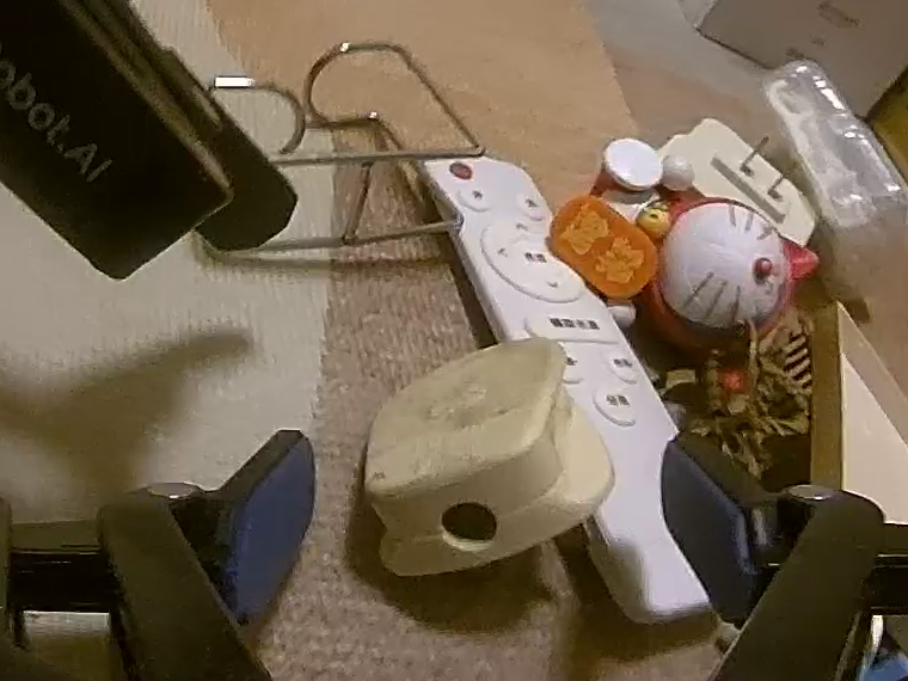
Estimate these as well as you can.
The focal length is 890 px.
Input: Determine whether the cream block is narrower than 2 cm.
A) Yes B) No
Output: B
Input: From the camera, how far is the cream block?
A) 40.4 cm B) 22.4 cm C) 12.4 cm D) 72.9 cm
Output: C
